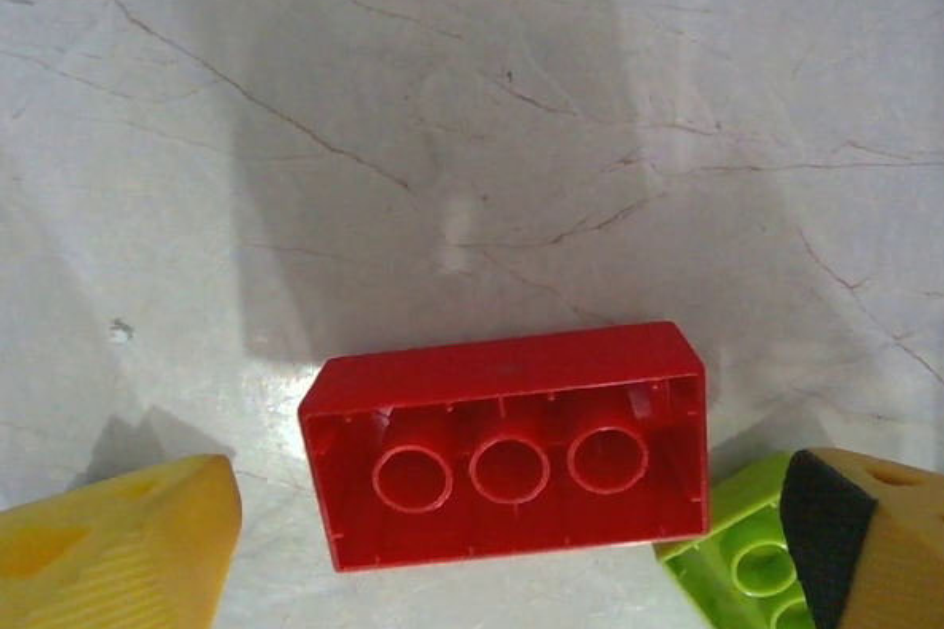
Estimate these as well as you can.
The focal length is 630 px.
The gripper is over the lime green lego at (737, 574) and must go to the red block at (561, 440). Which way across the image should it move, left or right?
left
If a wipe transition reveals the image starting from the right edge, is the gripper revealed before or after the lime green lego at (737, 574)?
after
